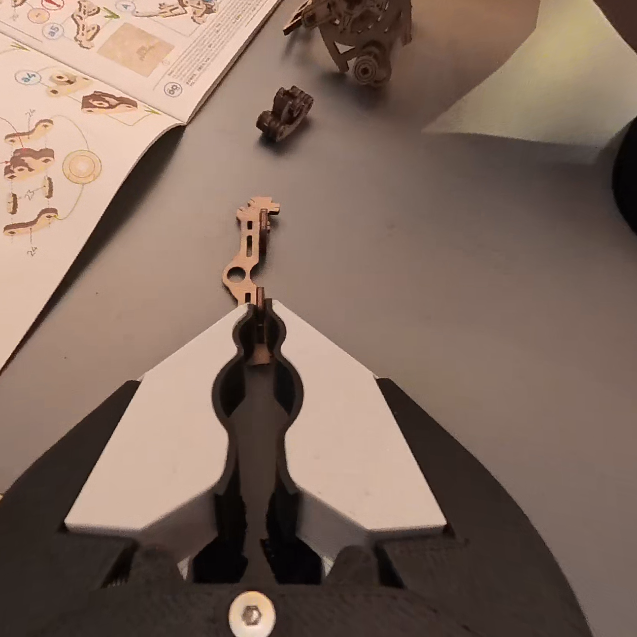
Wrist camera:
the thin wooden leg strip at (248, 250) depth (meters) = 0.17
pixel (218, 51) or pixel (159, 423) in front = pixel (159, 423)
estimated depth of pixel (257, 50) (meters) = 0.22
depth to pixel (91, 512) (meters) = 0.06
